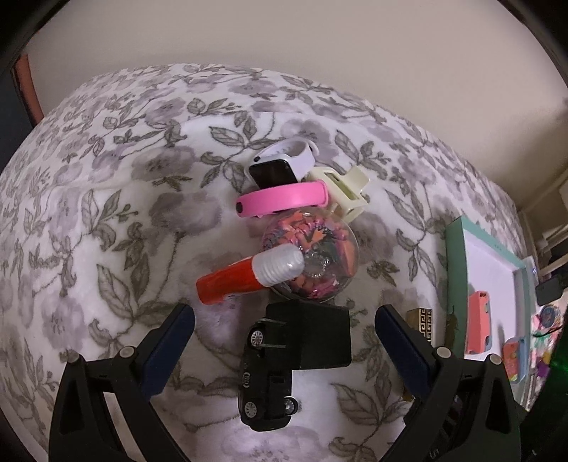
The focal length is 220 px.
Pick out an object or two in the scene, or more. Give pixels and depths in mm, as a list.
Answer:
- toy car [264, 387]: 102 mm

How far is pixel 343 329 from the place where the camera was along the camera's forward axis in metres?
0.121

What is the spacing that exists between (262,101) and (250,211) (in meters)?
0.205

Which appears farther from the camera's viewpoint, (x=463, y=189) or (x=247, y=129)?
(x=463, y=189)

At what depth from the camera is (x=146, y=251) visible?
0.150m

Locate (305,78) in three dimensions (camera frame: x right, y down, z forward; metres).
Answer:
(0.039, -0.294, 0.304)

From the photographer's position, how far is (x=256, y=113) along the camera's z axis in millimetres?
232

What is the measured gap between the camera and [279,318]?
11.0 cm

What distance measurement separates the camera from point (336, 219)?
0.153 metres

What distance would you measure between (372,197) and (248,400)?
0.674 feet

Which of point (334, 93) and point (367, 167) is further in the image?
point (334, 93)

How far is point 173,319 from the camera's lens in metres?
0.089

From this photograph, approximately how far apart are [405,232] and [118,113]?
1.403 feet

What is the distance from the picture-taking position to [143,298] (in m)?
0.135

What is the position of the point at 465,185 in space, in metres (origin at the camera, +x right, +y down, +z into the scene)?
(0.309, -0.100, 0.263)

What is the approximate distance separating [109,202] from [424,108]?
0.498 metres

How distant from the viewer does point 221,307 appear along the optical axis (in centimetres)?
14.4

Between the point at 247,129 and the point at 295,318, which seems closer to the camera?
the point at 295,318
